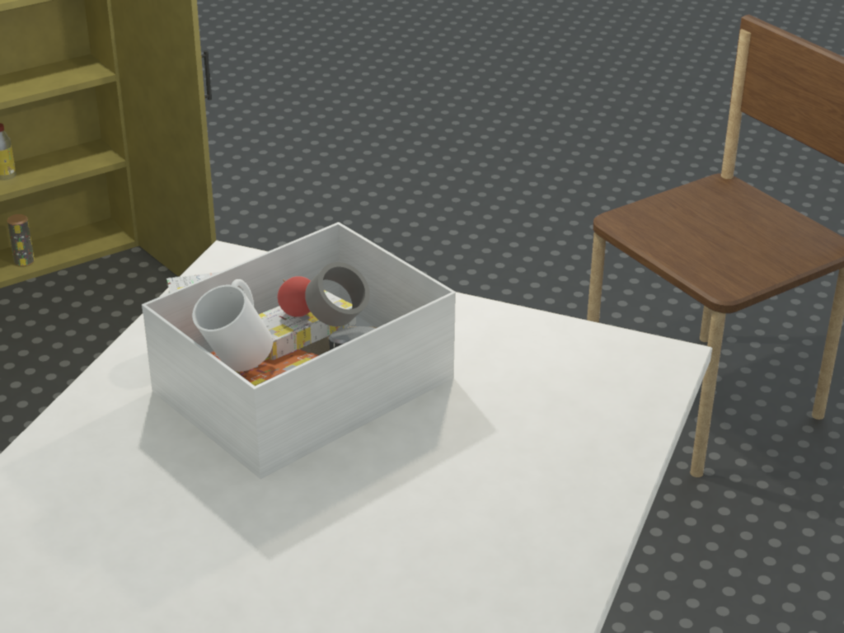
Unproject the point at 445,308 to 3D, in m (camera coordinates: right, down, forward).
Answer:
(0.038, -0.013, 2.384)

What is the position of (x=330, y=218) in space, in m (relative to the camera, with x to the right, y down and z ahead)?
(-0.259, -0.280, 4.213)

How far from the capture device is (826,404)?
342.1cm

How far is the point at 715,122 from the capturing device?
186.78 inches

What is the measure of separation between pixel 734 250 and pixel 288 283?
1184 mm

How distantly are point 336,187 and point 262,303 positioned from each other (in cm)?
187.6

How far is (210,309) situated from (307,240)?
0.282 meters

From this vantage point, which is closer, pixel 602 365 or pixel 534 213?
pixel 602 365

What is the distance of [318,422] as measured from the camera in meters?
2.290

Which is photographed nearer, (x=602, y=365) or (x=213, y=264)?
(x=602, y=365)

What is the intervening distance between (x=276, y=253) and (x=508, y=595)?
2.485ft

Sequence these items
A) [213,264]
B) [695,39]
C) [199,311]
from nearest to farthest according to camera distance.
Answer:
[199,311], [213,264], [695,39]

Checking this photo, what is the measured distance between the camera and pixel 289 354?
238.7cm

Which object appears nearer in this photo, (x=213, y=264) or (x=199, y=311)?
(x=199, y=311)

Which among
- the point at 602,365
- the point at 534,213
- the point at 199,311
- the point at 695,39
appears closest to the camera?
the point at 199,311

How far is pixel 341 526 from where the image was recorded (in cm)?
216.6

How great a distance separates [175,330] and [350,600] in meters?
0.527

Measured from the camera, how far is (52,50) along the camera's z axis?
383.4 centimetres

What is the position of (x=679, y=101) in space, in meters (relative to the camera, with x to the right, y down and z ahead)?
(0.847, -0.706, 4.871)

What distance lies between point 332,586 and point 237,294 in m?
0.500

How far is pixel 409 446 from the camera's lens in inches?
91.49

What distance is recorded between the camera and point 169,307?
2.384 meters

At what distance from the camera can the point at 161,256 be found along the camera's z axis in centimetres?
398.2
